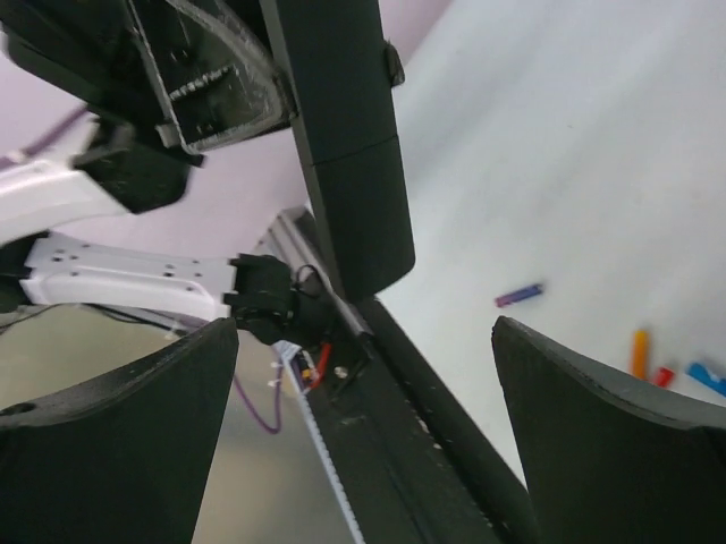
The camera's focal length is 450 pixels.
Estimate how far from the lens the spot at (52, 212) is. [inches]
13.0 inches
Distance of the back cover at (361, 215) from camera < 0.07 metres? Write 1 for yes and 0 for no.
0
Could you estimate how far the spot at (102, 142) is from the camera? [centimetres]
29.1 centimetres
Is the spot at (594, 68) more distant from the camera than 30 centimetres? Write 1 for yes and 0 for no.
1
